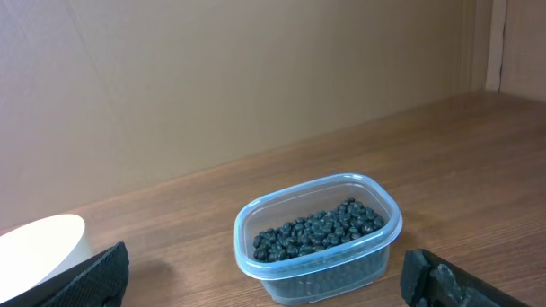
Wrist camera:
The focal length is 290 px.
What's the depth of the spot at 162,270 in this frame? 38.1 cm
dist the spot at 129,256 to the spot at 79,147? 29.0 cm
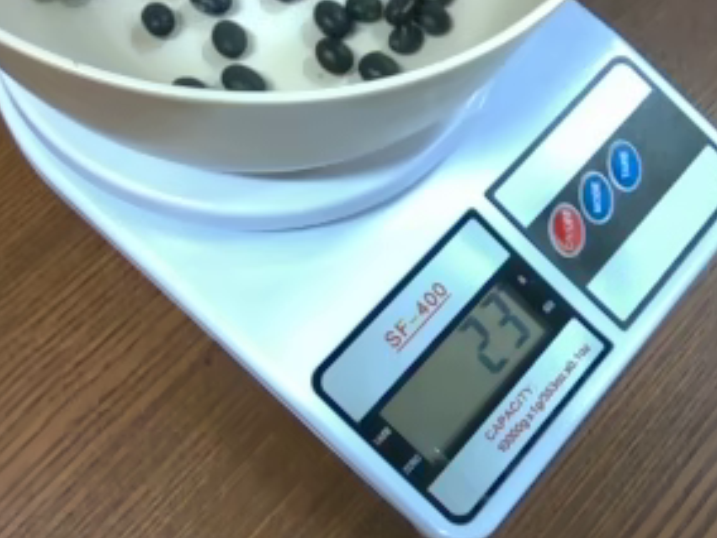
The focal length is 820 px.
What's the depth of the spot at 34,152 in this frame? 22.6 cm
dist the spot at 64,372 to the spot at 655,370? 17.2 cm
